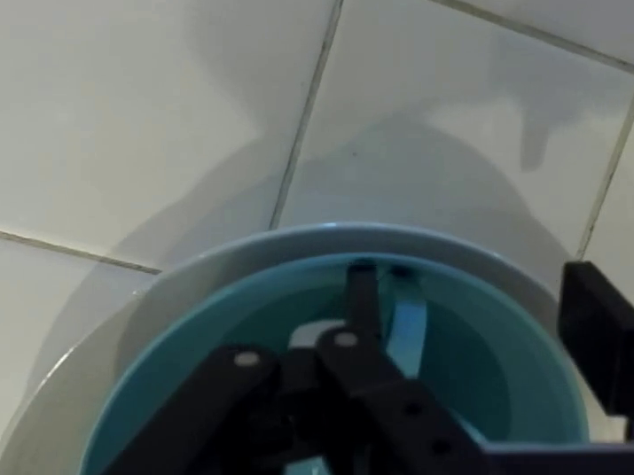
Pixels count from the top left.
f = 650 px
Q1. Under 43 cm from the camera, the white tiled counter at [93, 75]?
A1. yep

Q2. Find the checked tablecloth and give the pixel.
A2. checked tablecloth not found

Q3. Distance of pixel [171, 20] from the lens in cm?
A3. 20

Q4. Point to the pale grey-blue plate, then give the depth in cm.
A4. [35, 447], 20 cm

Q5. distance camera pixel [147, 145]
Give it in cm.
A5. 21

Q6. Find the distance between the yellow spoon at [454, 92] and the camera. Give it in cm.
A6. yellow spoon not found

